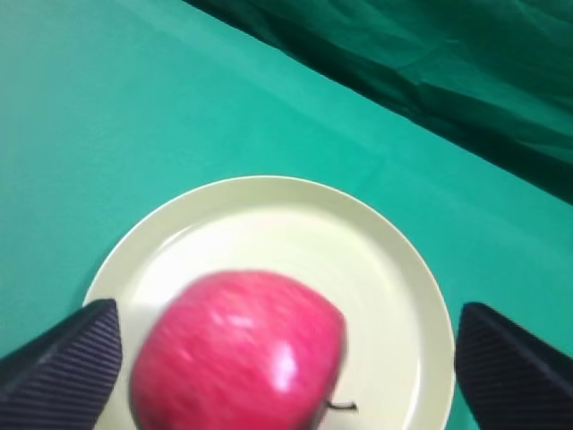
- What's the depth of the yellow plate at pixel <393, 259> in this frame (centimeters)?
- 25.3 cm
- Is the spot at <362, 141> in front of the spot at <79, 42>, as seen from the camera?
- yes
- Any idea how far the yellow plate at pixel <393, 259> is from the spot at <362, 141> (centimeters)?
- 10.3 cm
- For my depth test, please say which of the spot at <35, 209> and the spot at <448, 365> is the farther object.
- the spot at <35, 209>
